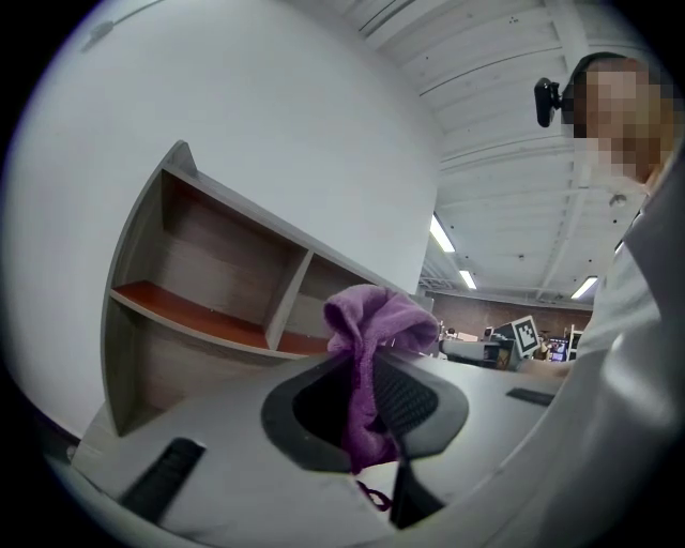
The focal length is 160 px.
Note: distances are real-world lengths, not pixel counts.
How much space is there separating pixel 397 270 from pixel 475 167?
1.729 meters

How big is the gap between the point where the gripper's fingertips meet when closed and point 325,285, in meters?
0.398

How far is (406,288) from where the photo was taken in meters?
0.785

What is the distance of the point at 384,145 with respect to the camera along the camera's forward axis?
65.7 centimetres

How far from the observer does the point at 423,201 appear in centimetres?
86.6

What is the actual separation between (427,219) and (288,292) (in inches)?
36.07

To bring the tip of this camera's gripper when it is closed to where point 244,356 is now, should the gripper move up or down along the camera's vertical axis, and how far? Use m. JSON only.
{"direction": "down", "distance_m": 0.170}

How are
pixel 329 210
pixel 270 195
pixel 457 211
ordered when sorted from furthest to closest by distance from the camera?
pixel 457 211
pixel 329 210
pixel 270 195

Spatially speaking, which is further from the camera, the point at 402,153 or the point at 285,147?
the point at 402,153

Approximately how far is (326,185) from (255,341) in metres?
0.494

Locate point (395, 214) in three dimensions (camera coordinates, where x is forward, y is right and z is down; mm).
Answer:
(711, 218, -265)

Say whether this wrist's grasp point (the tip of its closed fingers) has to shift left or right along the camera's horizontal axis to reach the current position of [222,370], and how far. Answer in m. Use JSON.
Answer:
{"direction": "left", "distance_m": 0.332}

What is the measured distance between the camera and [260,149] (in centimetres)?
35.4

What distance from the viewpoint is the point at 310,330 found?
0.471 m

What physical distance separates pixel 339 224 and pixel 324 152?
10.34 inches

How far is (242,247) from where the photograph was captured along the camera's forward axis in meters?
0.344

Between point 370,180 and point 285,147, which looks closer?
point 285,147

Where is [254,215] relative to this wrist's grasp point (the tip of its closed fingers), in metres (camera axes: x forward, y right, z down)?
(0.145, -0.176, -0.153)

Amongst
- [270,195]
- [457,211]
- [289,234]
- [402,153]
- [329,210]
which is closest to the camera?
[289,234]

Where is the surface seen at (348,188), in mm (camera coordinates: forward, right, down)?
(552, -1, -303)

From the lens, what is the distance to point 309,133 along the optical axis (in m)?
0.439

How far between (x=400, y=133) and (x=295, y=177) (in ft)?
2.465

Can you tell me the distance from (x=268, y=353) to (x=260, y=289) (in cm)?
17.1

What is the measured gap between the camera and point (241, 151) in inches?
12.74

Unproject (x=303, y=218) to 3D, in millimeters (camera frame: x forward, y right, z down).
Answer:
(459, -135, -158)

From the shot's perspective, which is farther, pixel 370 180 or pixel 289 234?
pixel 370 180

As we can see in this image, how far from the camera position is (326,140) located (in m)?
0.482
